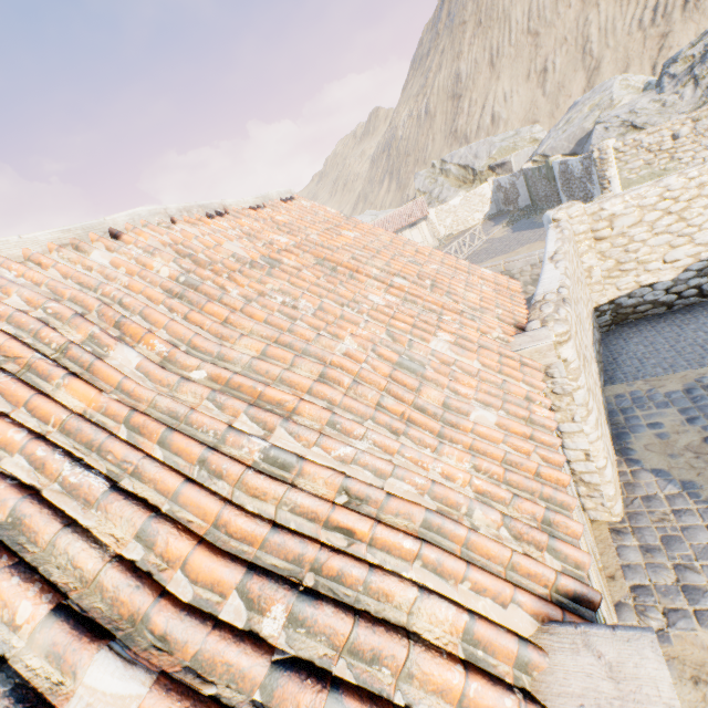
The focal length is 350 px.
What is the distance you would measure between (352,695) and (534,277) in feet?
62.9

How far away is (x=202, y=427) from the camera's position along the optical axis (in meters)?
1.85

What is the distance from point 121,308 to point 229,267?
3.82ft

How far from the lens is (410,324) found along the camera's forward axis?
3523 millimetres

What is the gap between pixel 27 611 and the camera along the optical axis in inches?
43.0

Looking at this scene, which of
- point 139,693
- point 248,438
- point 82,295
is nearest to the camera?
point 139,693

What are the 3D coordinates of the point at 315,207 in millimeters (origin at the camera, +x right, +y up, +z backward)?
(-660, 2535, -6121)

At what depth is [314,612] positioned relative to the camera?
1.32 m

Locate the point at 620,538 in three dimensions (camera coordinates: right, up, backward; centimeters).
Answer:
(348, -241, -464)

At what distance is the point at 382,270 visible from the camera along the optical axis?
15.1 ft

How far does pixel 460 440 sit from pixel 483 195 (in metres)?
36.2

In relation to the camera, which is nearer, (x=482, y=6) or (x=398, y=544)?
(x=398, y=544)

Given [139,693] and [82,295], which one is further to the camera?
[82,295]

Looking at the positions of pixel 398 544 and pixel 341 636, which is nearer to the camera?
pixel 341 636

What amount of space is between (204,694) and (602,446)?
4986mm

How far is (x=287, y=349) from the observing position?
2645 mm

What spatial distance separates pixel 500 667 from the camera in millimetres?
1399

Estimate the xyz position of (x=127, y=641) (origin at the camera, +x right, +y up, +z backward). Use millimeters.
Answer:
(-728, -924, -1140)

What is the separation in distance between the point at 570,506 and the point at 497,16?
81405mm

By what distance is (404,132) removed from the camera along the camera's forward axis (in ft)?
245

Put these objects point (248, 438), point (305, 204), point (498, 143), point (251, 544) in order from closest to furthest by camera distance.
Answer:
point (251, 544)
point (248, 438)
point (305, 204)
point (498, 143)

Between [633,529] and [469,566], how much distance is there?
4584 mm

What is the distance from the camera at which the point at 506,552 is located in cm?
172
